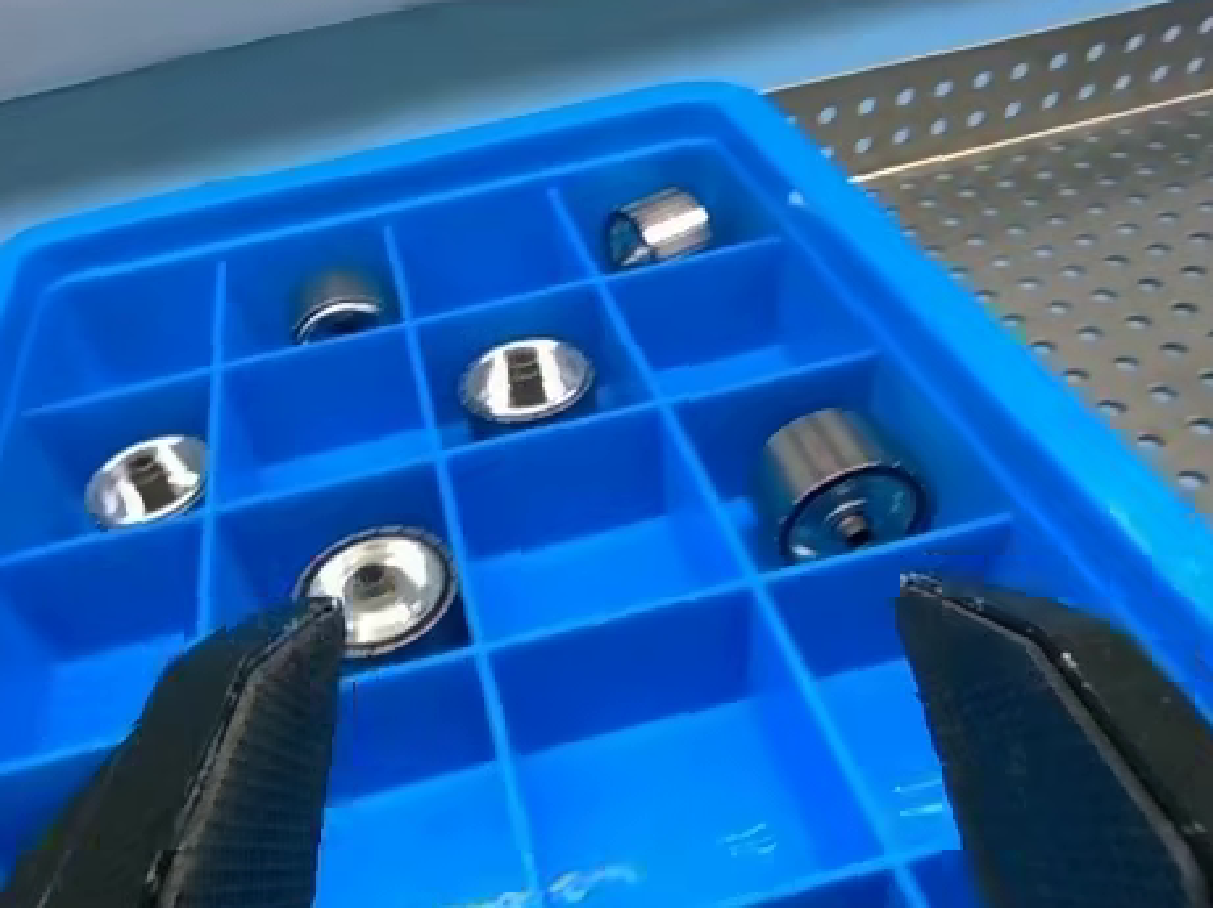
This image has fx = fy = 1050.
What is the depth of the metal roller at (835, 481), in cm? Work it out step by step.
True span ≈ 3.2 cm
Edges: (758, 508), (901, 460)
Span in the image = sqrt((901 - 758)^2 + (508 - 460)^2) = 151 px
Distance from the camera = focal length * true span / span in the image = 1050 * 3.2 / 151 = 22.3 cm
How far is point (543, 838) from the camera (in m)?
0.20
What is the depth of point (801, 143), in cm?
29.0
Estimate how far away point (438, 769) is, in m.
0.21
